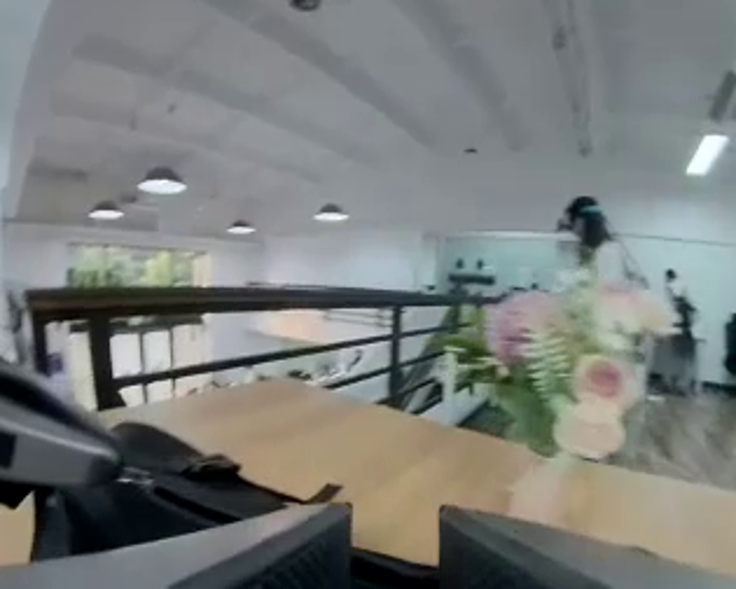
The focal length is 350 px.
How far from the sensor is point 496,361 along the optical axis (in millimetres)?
268

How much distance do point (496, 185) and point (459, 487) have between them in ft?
19.502

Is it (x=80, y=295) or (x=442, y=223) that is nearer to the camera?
(x=80, y=295)

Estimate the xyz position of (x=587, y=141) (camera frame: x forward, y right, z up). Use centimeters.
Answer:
(436.0, 308.2, 226.3)

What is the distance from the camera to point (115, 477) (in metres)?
0.145

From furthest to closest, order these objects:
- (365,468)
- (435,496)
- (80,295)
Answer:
(80,295)
(365,468)
(435,496)

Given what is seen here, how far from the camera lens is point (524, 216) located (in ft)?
17.797

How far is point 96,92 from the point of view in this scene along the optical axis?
3517 mm

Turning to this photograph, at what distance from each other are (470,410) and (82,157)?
6.497 meters

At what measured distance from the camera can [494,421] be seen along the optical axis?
8.550ft

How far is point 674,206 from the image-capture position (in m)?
4.115

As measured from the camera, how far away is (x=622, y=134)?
4.110 meters

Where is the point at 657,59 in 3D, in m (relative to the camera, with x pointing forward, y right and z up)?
(2.473, 2.715, 2.364)

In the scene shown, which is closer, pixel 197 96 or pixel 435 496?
pixel 435 496

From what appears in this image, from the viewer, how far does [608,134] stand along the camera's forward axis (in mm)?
4226

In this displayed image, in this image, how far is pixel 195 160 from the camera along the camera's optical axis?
5.578 m

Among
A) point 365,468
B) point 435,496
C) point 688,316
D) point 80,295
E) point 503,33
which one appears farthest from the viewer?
point 688,316

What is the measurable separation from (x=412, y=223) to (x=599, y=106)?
3415 millimetres

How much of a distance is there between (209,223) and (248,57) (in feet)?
11.486

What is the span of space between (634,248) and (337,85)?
15.562 feet

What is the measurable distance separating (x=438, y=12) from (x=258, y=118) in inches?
112.55

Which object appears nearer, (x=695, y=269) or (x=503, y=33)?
(x=503, y=33)

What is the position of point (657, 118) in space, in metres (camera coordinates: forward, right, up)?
(3.389, 3.523, 2.304)
